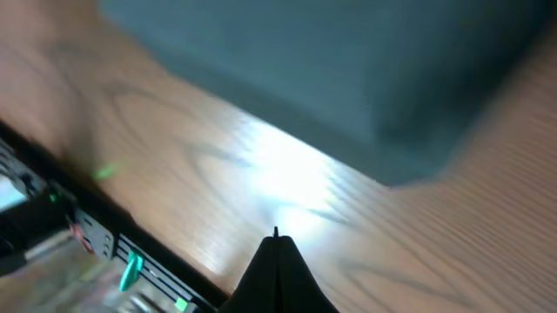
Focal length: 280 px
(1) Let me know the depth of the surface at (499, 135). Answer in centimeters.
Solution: 17.8cm
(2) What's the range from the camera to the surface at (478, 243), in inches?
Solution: 8.3in
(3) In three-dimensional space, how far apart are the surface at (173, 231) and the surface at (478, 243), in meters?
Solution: 0.317m
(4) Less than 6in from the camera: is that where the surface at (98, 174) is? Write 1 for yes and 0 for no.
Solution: 0
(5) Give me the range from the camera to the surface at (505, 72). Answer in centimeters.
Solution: 16.5cm
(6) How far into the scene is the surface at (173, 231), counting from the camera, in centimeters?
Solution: 35.4cm
